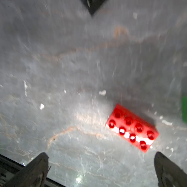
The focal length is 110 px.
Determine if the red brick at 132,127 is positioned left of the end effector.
no

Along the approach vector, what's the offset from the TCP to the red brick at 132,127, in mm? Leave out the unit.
48

